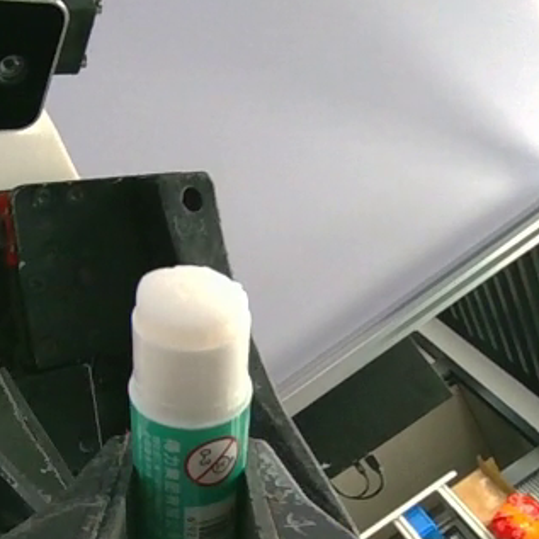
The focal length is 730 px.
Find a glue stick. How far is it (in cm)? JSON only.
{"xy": [191, 388], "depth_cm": 10.6}
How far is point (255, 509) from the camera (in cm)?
10.4
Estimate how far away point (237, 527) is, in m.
0.129
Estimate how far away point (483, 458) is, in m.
4.625
